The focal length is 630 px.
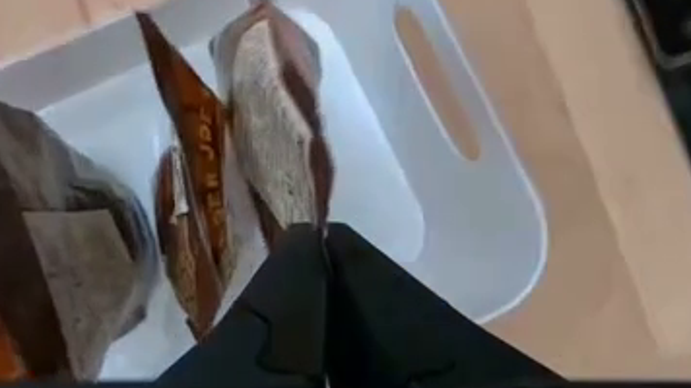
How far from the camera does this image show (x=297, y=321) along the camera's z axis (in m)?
0.071

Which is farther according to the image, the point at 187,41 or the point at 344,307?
the point at 187,41

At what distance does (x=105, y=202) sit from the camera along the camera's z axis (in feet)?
0.649

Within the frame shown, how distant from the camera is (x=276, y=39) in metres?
0.134

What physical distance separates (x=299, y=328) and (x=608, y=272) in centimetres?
24.2

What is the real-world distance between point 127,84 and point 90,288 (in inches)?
4.55

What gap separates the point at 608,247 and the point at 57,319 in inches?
9.05

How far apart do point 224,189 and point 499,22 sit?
18.3 cm

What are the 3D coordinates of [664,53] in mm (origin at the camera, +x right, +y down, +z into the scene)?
(131, -59, 278)

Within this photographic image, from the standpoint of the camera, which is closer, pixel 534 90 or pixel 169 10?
pixel 169 10

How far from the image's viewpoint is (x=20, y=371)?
0.122 meters

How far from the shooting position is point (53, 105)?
23.7 centimetres

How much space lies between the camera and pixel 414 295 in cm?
7.9

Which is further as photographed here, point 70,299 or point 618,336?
point 618,336

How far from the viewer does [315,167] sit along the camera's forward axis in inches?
4.59

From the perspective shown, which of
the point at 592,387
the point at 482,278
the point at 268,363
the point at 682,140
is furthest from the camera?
the point at 682,140

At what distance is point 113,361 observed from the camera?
0.778 feet

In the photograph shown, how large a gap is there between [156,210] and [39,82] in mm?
63

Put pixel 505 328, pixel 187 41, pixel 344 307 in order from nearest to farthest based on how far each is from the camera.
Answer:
pixel 344 307 < pixel 187 41 < pixel 505 328

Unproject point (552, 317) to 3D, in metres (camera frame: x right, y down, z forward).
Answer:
(0.083, 0.050, 0.276)

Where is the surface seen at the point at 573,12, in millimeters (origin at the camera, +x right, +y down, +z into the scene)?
(99, -80, 288)

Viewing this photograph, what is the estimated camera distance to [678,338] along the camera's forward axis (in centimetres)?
28.6

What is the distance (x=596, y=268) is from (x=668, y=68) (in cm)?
8.9
